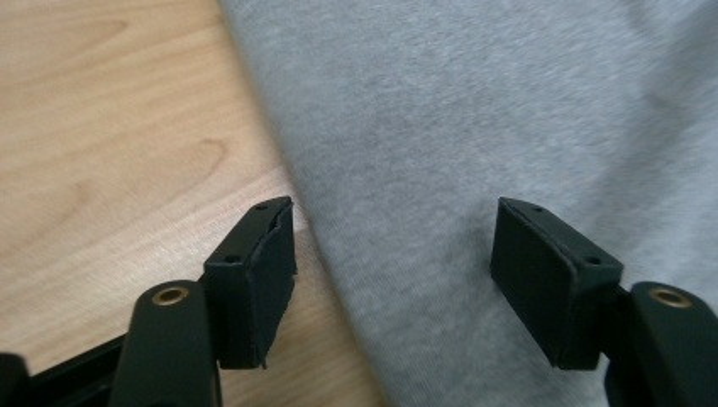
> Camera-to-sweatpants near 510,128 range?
That's 11.4 cm.
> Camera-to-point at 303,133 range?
That's 10.5 cm.
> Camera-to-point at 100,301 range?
That's 10.1 cm.
